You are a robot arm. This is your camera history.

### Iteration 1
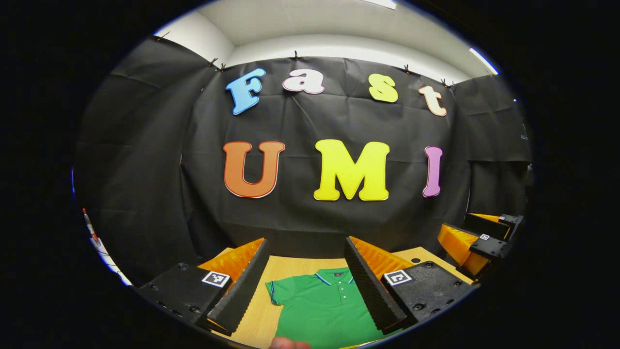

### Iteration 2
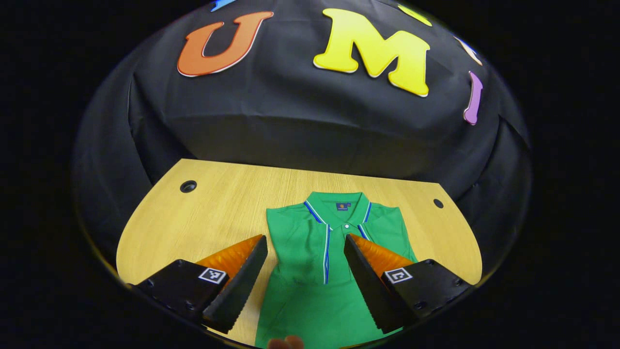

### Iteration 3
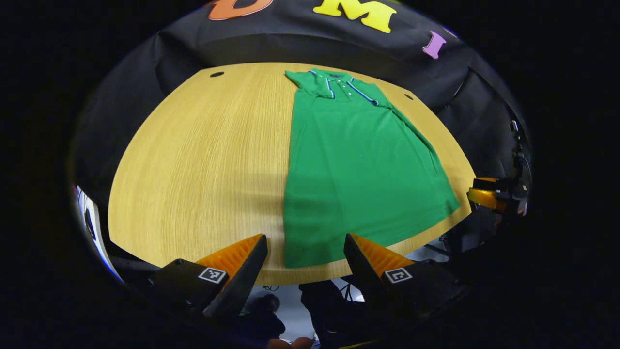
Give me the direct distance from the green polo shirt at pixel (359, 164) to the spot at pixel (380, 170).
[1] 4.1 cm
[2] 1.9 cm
1
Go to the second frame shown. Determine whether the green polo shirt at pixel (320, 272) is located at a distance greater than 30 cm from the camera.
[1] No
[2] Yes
1
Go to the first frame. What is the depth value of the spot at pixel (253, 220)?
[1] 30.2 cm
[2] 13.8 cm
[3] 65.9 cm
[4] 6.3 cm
3
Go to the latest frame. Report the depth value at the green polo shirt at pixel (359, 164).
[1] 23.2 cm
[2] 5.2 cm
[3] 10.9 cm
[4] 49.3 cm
1
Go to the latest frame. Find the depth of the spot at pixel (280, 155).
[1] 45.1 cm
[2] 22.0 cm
2
